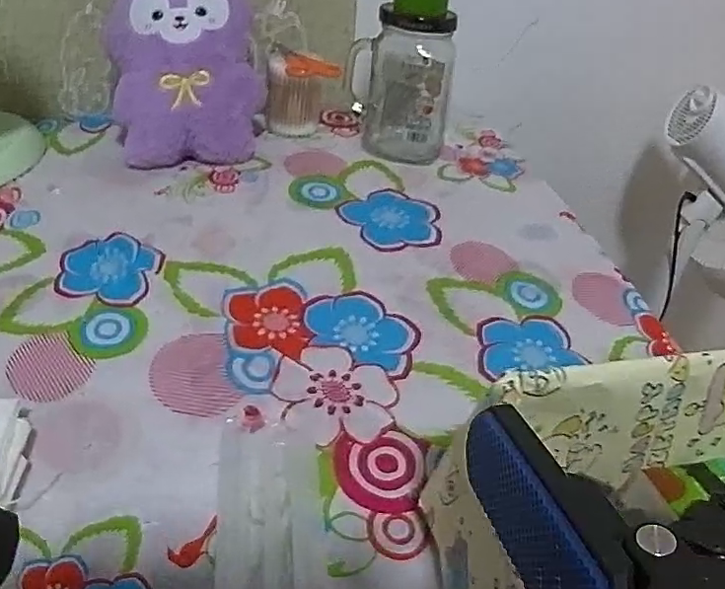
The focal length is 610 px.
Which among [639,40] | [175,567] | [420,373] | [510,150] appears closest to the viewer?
[175,567]

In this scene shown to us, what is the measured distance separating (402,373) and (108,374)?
16.7cm

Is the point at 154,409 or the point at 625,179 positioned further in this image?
the point at 625,179

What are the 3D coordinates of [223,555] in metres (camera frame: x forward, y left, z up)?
(0.245, 0.056, -0.116)

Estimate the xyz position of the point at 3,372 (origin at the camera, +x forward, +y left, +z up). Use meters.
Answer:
(0.302, 0.202, -0.049)

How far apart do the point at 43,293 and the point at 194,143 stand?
0.209m

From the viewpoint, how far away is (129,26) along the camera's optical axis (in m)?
0.481

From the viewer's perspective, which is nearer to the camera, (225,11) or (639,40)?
(225,11)

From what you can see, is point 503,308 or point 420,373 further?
point 503,308

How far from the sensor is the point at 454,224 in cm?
49.0

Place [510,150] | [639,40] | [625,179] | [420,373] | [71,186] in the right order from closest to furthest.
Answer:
1. [420,373]
2. [71,186]
3. [510,150]
4. [639,40]
5. [625,179]

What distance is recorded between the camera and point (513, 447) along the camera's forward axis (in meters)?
0.105

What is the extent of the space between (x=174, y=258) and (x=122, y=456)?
0.558 ft

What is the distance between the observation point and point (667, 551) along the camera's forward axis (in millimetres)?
76

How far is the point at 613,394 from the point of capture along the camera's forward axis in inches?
8.88

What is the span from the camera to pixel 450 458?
0.240 m

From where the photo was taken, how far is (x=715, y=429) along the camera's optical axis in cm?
25.8

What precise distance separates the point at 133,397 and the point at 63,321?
8.3 cm

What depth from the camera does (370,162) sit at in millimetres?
562

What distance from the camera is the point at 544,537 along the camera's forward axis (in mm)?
88

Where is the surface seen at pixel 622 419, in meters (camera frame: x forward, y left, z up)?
(0.235, -0.111, -0.053)

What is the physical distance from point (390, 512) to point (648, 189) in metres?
0.773

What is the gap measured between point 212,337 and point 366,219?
17.9cm
